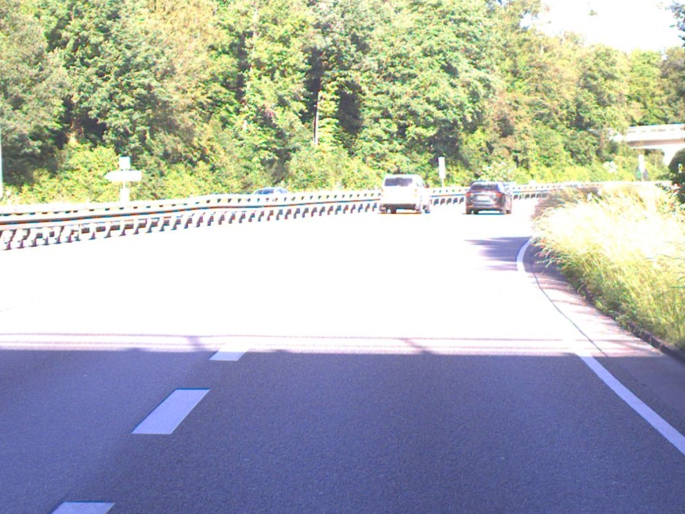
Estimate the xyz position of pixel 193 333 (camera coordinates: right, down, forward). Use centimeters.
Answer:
(-147, 75, 2335)

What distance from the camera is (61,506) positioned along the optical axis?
36.9ft

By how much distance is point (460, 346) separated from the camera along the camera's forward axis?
22205mm

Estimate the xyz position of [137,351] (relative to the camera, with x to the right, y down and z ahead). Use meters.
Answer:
(-1.82, 0.83, 21.03)

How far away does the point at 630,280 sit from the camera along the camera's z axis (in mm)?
30005

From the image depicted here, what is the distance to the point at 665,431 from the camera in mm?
14804

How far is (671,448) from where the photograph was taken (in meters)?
13.9

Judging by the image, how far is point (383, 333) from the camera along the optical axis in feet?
78.3

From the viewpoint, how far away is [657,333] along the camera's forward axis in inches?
955

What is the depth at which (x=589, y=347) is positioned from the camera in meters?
22.3

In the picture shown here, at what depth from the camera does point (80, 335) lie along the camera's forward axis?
23.0m
